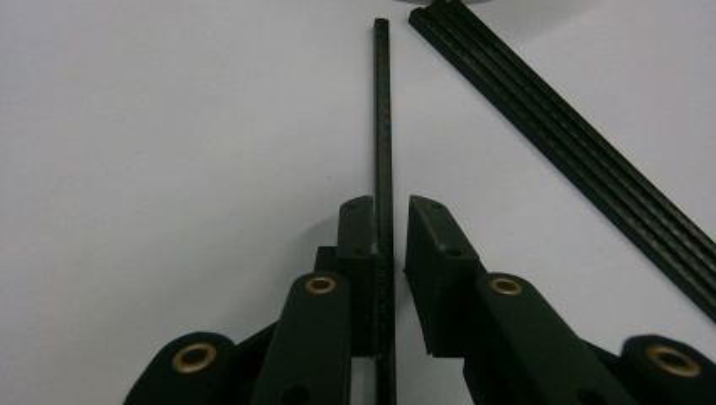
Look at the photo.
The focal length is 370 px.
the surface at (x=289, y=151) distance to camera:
126 mm.
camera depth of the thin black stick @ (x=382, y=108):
134 mm.
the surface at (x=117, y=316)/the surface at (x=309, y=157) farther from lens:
The surface at (x=309, y=157).
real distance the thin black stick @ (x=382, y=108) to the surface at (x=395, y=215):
49 mm.
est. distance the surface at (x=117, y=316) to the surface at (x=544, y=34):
197 mm.
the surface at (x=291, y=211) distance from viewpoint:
117 mm.
